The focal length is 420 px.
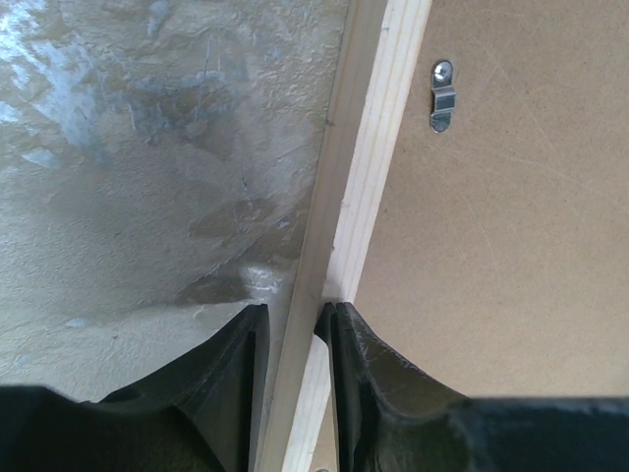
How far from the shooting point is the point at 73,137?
0.361 feet

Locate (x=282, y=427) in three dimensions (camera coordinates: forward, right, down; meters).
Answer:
(0.181, -0.014, 0.082)

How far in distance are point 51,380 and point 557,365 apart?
0.248 metres

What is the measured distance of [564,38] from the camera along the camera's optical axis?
5.89 inches

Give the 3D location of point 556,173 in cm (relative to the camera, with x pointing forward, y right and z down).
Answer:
(17.6, 10.3, -2.6)

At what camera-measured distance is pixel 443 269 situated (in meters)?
0.180

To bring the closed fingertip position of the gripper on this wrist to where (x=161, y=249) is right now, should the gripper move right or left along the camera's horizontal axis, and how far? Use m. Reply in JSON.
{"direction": "left", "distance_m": 0.043}

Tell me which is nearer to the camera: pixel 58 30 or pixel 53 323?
pixel 58 30

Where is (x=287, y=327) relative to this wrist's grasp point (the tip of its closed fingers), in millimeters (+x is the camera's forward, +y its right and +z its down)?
(19, -6, 10)

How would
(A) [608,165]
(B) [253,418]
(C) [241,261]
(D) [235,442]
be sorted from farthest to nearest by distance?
(A) [608,165] → (C) [241,261] → (B) [253,418] → (D) [235,442]

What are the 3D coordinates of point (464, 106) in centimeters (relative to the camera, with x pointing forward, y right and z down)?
(14.9, 5.3, -4.6)

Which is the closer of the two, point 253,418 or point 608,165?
point 253,418

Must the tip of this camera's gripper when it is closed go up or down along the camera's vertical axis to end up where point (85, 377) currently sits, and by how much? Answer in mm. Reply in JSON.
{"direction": "down", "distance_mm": 21}

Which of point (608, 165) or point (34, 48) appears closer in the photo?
point (34, 48)

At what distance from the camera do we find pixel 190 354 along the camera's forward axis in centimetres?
9.6

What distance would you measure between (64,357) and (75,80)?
8.7cm

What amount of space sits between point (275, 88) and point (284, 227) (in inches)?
1.87

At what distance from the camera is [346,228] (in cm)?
14.1

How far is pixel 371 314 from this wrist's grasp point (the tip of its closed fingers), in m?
0.043

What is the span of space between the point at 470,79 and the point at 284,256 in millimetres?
90

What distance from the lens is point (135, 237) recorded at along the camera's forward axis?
0.423ft

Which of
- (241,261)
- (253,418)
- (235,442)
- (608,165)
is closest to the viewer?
(235,442)

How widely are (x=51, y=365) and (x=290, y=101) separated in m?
0.113

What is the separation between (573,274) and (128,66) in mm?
212

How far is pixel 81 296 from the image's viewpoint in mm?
130

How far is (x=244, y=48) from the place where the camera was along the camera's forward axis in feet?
0.388

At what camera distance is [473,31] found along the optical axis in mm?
137
